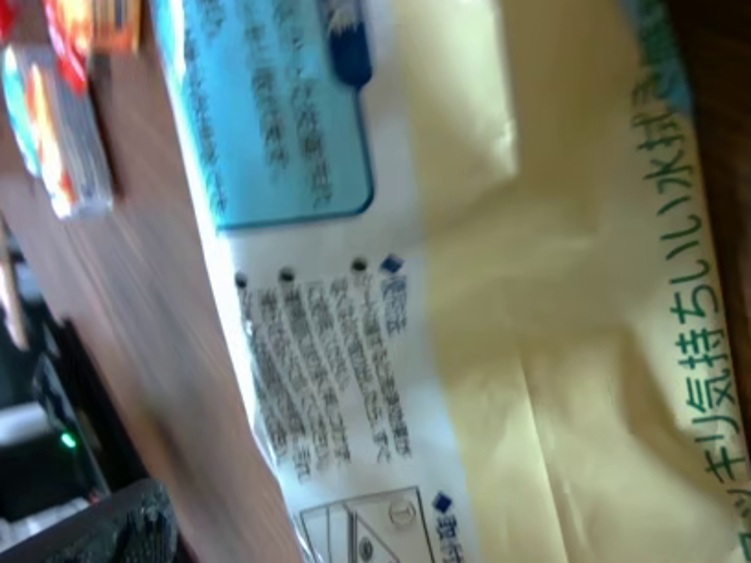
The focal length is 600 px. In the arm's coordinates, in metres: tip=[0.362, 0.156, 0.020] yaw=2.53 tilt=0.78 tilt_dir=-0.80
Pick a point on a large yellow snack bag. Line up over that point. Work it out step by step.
Large yellow snack bag: pixel (536, 475)
Where the gripper would land: (459, 511)
Error right in the image ≈ 0.009 m
Error up in the image ≈ 0.006 m
Image right, in the arm's axes = (cos(yaw), sin(yaw)) = (cos(2.53), sin(2.53)) = (-0.819, 0.574)
Image up, in the arm's axes = (-sin(yaw), cos(yaw)) = (-0.574, -0.819)
Move = error right × image right + error up × image up = 0.009 × (-0.819, 0.574) + 0.006 × (-0.574, -0.819) = (-0.011, 0.000) m
New position = tip + move = (0.362, 0.156) + (-0.011, 0.000) = (0.351, 0.156) m
Distance to move = √((-0.011)² + 0.000²) = 0.011 m
Lined up before the move (within 0.02 m)? 0.011 < 0.02, so yes
